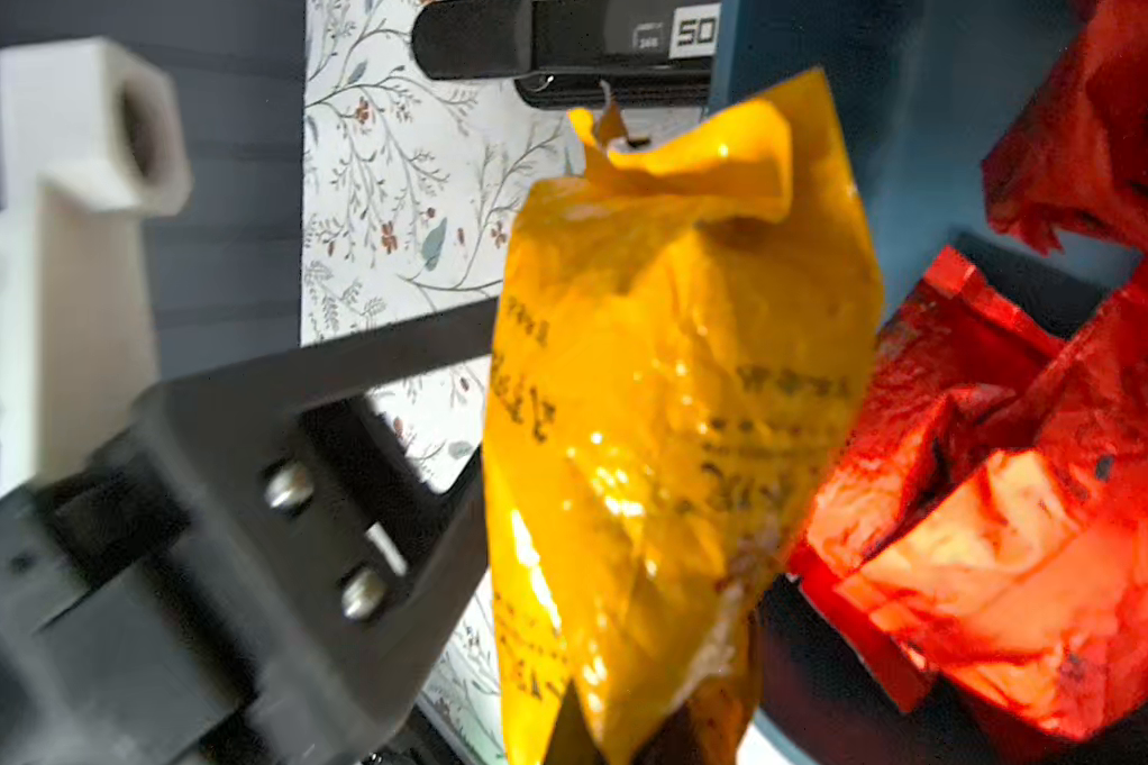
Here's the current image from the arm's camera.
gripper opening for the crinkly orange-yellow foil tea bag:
1.6 inches
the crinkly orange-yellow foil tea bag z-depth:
2.8 inches
